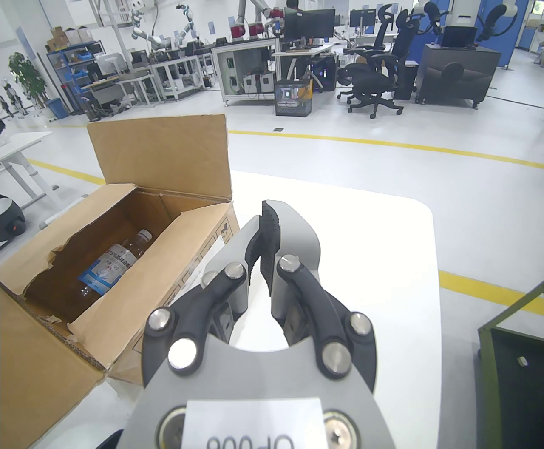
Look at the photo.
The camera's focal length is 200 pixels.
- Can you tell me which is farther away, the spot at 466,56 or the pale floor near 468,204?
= spot at 466,56
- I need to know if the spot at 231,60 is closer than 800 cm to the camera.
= yes
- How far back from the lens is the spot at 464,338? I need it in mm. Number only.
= 750
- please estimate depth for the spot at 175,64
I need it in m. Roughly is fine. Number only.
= 4.38
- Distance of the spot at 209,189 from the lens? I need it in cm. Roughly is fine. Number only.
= 33
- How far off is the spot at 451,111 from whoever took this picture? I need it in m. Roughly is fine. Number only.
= 2.35
